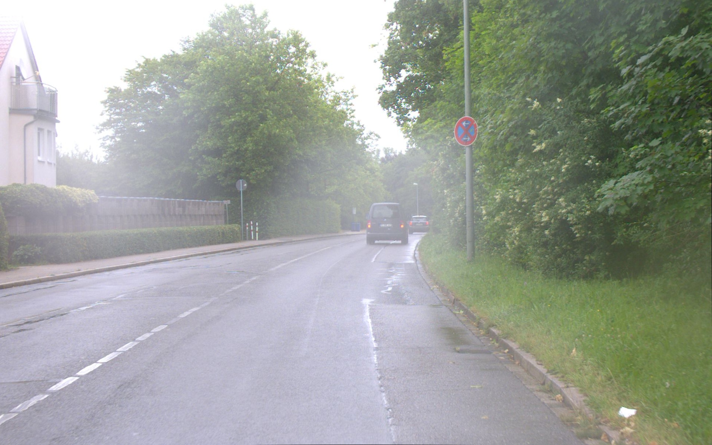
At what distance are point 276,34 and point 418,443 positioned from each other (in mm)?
68497

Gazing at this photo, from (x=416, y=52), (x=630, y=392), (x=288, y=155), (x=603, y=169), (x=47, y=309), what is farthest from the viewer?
(x=288, y=155)

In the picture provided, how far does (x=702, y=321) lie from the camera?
12.2 metres

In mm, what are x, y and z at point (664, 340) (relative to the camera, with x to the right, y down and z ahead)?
(2647, 1039, 10813)

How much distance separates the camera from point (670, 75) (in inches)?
637

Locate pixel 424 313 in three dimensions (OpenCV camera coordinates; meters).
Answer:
(1.01, 1.35, 17.96)

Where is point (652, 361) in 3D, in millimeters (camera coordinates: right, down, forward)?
(2335, 1110, 9943)

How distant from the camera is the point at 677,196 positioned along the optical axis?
13915mm

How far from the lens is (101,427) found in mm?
8773

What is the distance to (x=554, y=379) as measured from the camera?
10.8 meters

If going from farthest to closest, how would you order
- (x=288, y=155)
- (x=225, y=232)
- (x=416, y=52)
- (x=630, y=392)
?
1. (x=288, y=155)
2. (x=225, y=232)
3. (x=416, y=52)
4. (x=630, y=392)

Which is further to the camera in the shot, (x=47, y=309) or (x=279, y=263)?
(x=279, y=263)

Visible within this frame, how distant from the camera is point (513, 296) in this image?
17.3 metres

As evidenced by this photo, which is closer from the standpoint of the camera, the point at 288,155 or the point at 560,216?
the point at 560,216

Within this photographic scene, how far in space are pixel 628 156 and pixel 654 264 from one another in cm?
173

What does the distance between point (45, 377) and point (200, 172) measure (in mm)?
64341

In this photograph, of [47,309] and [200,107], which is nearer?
[47,309]

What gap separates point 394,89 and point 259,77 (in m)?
21.4

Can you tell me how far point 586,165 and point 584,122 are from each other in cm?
101

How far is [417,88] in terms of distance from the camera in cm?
5100

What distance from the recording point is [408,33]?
53.1 m

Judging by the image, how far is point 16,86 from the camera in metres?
52.0

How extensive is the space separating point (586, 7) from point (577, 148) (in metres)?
2.20
